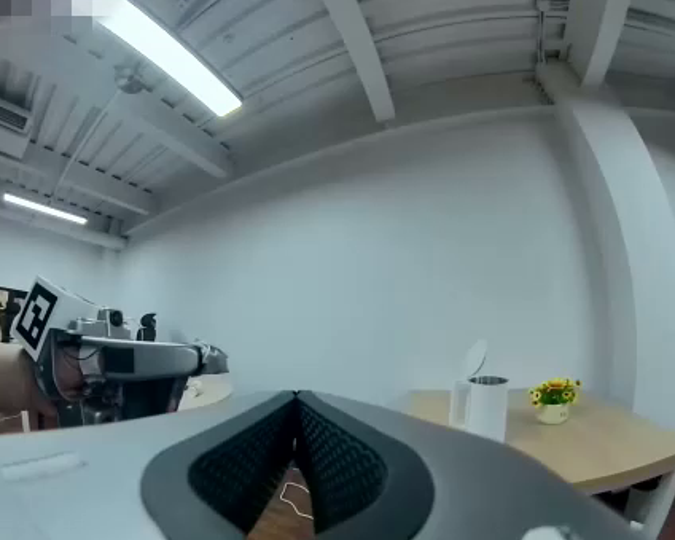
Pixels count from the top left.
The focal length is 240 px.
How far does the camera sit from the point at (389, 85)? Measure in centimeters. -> roughly 158.6 cm
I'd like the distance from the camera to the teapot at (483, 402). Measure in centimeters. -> roughly 64.2 cm
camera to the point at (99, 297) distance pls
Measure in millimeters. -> roughly 3108 mm
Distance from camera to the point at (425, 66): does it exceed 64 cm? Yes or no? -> yes
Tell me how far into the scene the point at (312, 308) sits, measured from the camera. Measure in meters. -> roughly 1.744 m
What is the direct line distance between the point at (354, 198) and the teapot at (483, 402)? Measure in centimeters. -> roughly 149.5 cm
